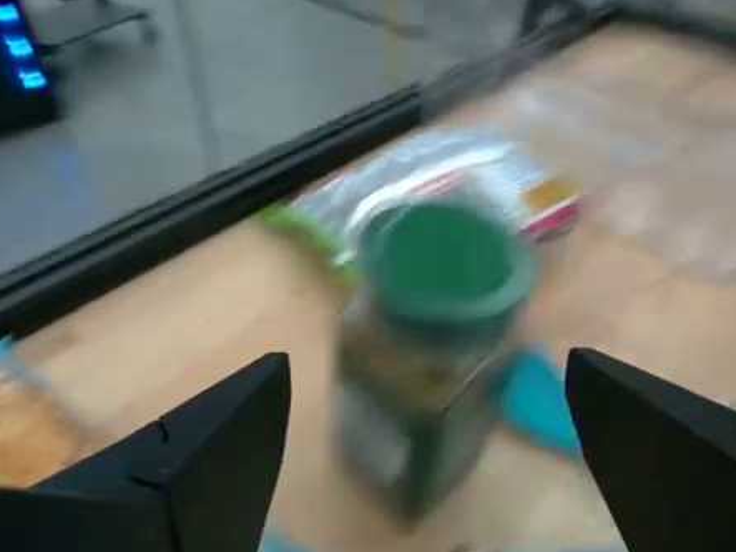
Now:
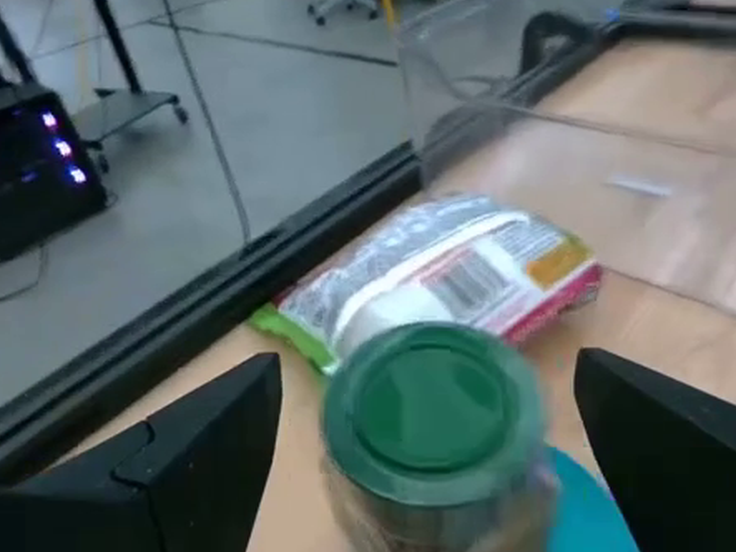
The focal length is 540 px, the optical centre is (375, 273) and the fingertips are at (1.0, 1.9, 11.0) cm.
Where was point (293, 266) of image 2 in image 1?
[298, 175]
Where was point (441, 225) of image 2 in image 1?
[445, 151]
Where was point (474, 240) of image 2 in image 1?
[477, 166]
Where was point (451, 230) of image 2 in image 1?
[455, 155]
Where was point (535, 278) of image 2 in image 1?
[527, 204]
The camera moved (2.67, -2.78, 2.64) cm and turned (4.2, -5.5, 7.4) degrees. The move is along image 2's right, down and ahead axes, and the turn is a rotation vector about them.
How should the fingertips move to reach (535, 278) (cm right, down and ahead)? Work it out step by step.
Match in image 1: (527, 204)
Lens distortion: small
Corrected for the turn = (527, 204) rotated by (-4.2, 5.5, -7.4) degrees = (575, 220)
Disparity in y = 220 - 278 = -58 px
Pixels from centre = 220 - 273 = -53 px
Depth = (focal length × move down - pixels from centre × move ahead) / disparity = (540 × (-2.78) - (-53) × 2.64) / (-58) = (-1501.2 - (-139.92)) / (-58) = -1361.28 / (-58) = 23.5 cm
Right of the camera = (x - centre x) × depth / focal length = (535 - 375) × 23.5 / 540 = 7.0 cm
Down from the camera = (y - centre y) × depth / focal length = (278 - 273) × 23.5 / 540 = 0.2 cm
Offset = (right, down, depth) - fingertips = (7.0, 0.2, 23.5) - (1.0, 1.9, 11.0) = (6.0, -1.7, 12.5) cm
Would closing now pinch that exact spot? no
